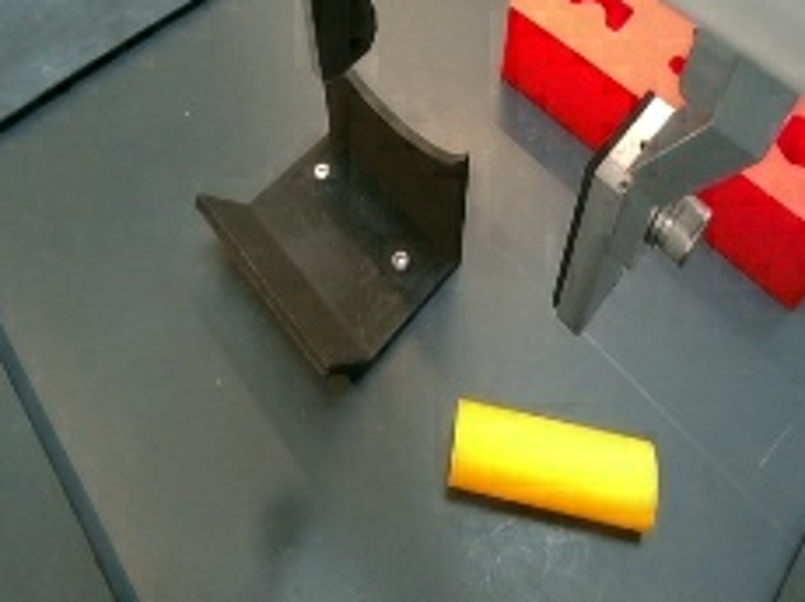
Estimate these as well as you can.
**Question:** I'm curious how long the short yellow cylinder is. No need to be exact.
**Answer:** approx. 10 centimeters

